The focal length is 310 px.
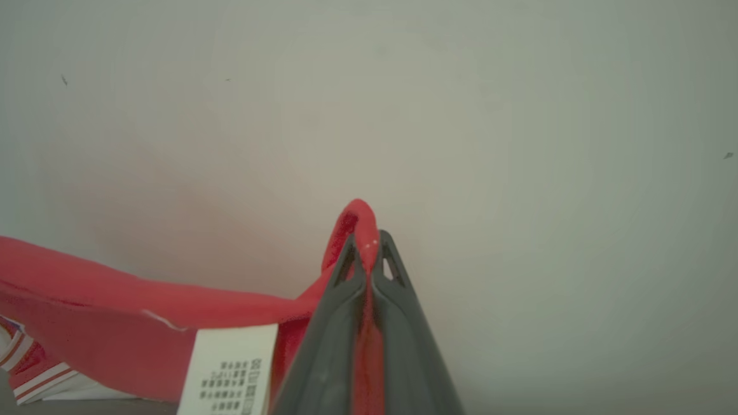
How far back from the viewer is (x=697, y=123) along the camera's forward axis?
0.229 m

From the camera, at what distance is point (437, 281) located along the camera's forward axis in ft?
1.026

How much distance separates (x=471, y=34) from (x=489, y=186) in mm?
121

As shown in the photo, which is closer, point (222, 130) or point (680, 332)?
point (222, 130)

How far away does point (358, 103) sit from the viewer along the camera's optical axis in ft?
0.819

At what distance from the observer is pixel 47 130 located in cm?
28.6

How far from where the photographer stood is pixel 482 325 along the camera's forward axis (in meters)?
0.330

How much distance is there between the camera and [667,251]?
0.902 ft

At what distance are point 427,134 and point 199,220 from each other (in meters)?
0.233

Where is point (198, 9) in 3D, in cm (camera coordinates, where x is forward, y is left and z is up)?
(23.3, 12.8, 14.9)

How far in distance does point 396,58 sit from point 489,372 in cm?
35.2

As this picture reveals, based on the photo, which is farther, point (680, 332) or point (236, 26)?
point (680, 332)

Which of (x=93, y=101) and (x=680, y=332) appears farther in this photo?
(x=680, y=332)

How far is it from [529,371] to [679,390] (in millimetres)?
197

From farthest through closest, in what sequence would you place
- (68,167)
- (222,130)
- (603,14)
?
(68,167), (222,130), (603,14)

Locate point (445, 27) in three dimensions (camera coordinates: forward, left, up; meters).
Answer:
(0.222, -0.056, 0.131)

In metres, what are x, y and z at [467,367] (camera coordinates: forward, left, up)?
(0.359, -0.115, -0.187)

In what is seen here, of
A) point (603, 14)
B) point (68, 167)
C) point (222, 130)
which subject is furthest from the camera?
point (68, 167)

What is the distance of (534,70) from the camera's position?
0.746 ft

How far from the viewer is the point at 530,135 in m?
0.247

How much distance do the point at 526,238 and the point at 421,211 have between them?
10.1cm

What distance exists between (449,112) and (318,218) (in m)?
0.150

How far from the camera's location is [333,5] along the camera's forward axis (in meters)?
0.224
